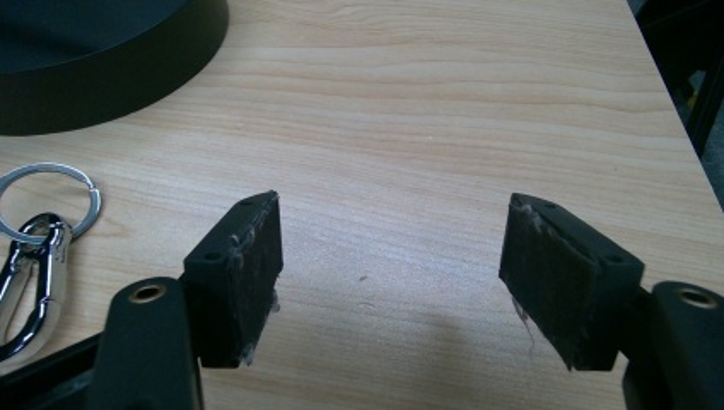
Any idea how far the surface at <103, 81> is from the surface at <87, 151> (inches)? Just the number. 1.1
closer one? the surface at <601, 248> / the surface at <87, 151> surface at <601, 248>
For this image, determine the depth of the surface at <106, 304>. (Unit: inches) Just the number. 4.6
The surface at <103, 81>: how much farther than the surface at <478, 357> (inches)? Just the number. 1.1
Measure the surface at <601, 248> to the surface at <221, 156>, straight line. (Unit: inches) Just the number. 5.3
